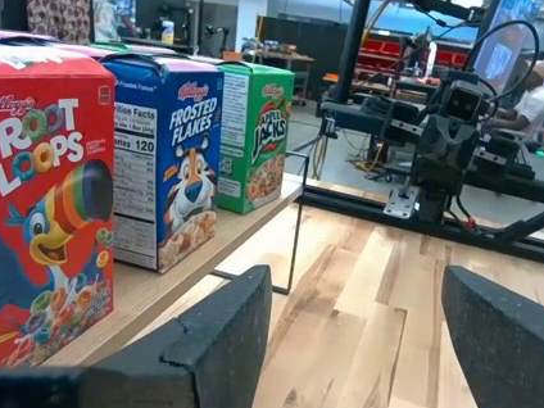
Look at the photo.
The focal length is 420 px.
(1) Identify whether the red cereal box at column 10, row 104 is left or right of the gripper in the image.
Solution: left
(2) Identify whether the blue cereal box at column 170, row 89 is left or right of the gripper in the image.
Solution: left
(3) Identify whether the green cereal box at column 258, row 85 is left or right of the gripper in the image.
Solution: left
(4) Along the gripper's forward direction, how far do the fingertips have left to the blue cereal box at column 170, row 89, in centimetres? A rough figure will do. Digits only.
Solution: 13
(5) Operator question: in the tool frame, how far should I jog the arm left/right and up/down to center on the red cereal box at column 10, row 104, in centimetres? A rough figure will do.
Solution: 11 to the left / 4 up
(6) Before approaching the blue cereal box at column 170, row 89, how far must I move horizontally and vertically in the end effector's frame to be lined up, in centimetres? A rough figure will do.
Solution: 9 to the left / 4 up
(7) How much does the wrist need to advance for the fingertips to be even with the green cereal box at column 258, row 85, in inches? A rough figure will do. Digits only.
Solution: 10
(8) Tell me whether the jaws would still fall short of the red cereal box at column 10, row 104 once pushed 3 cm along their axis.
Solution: yes
